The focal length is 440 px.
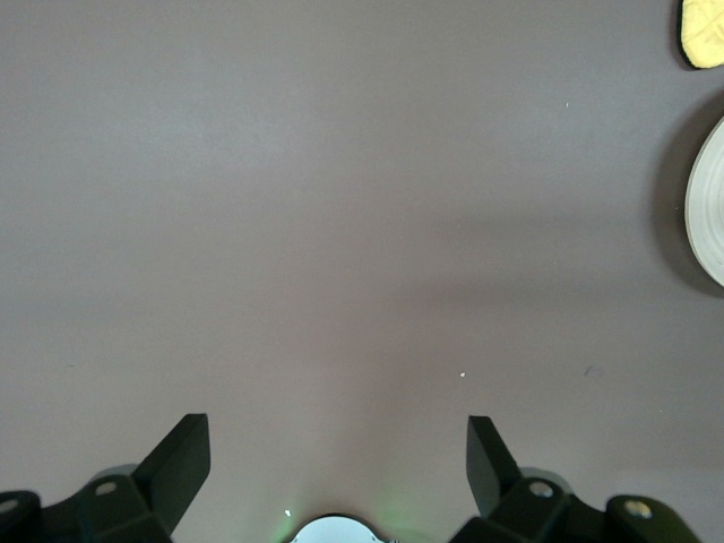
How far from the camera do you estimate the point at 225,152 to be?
1.865ft

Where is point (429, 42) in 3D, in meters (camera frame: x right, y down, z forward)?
(0.079, -0.290, 0.540)

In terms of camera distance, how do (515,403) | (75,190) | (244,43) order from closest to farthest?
(244,43), (75,190), (515,403)

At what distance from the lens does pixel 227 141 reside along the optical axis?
1.854ft

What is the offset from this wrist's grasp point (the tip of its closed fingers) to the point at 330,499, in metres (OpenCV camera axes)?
(-0.045, 0.295, 0.535)

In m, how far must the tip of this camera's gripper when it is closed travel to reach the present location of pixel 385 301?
0.459

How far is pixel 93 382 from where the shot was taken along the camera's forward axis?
0.646 m

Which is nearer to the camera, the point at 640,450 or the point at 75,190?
the point at 75,190

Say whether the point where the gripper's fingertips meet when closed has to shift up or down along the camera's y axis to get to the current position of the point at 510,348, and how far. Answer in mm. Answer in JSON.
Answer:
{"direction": "down", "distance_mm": 44}

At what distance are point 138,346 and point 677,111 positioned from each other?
2.633 feet

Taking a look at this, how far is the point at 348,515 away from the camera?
70.7 cm

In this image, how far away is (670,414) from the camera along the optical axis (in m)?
0.670

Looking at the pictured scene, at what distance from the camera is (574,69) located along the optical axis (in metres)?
0.550

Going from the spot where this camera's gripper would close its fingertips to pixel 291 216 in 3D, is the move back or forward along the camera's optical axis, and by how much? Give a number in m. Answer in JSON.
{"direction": "forward", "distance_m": 0.425}

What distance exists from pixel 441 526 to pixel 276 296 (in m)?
0.466

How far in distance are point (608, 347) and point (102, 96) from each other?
0.774 m

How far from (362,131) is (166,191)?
0.890 feet

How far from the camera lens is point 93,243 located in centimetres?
59.6

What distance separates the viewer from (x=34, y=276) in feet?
1.991

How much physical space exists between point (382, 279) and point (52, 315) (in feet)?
1.554

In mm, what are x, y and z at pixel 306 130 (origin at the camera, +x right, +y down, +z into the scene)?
(-76, -186, 558)

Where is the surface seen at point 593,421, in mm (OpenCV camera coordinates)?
(351, 224, 671)

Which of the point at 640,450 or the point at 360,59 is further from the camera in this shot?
the point at 640,450

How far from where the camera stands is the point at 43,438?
2.191 ft

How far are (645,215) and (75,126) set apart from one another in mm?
767

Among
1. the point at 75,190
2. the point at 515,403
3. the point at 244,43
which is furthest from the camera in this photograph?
the point at 515,403

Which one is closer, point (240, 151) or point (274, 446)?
point (240, 151)
